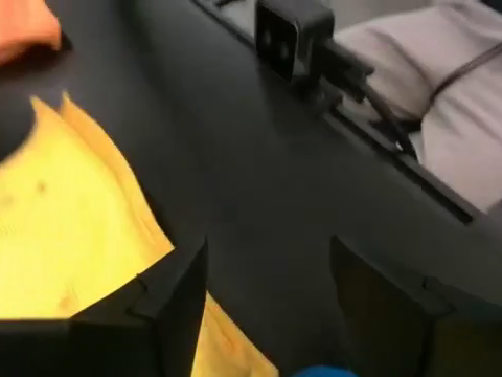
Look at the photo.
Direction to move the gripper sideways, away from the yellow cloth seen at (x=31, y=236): right.
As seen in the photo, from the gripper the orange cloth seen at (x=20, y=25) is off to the left.
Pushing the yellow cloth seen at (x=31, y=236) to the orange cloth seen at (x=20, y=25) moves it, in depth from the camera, farther
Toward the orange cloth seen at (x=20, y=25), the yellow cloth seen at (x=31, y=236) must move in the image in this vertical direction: up.
